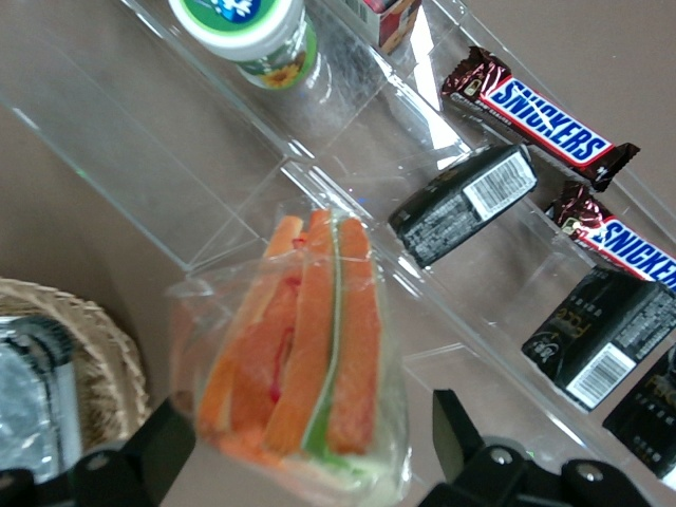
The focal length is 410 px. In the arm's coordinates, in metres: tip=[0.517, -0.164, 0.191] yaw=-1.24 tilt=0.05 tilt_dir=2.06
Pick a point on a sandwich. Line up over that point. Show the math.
Sandwich: at (302, 355)
Spot straight below the gripper: (317, 393)
Gap right in the picture ≈ 0.001 m
Gap up in the picture ≈ 0.029 m
Picture right, in the arm's axes = (cos(yaw), sin(yaw)) = (cos(-1.24), sin(-1.24)) = (0.325, -0.946)
Picture up, in the arm's axes = (-sin(yaw), cos(yaw)) = (0.946, 0.325)
Move = gap right * picture right + gap up * picture up = 0.001 * (0.325, -0.946) + 0.029 * (0.946, 0.325) = (0.028, 0.008) m
New position = tip + move = (0.517, -0.164) + (0.028, 0.008) = (0.545, -0.156) m
Distance to move = sqrt(0.028^2 + 0.008^2) = 0.029 m
Lined up already (within 0.02 m)? 0.029 >= 0.02, so no
